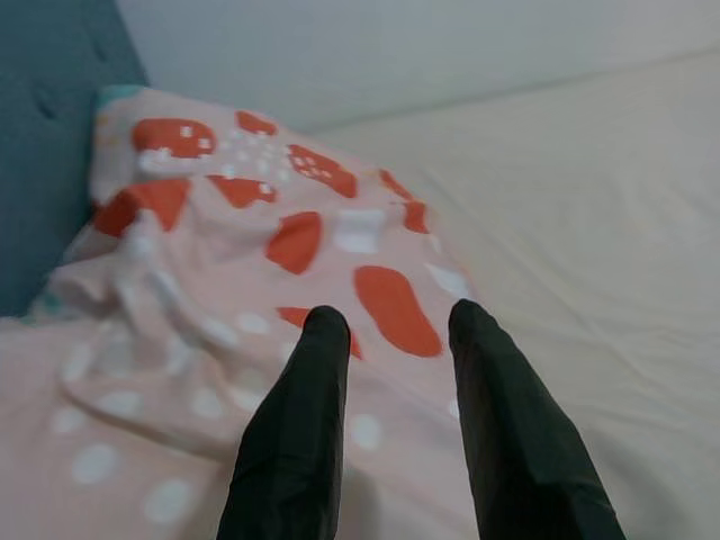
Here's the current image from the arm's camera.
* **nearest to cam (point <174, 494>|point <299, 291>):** Point <174, 494>
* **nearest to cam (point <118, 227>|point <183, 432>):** Point <183, 432>
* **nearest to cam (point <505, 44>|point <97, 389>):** Point <97, 389>
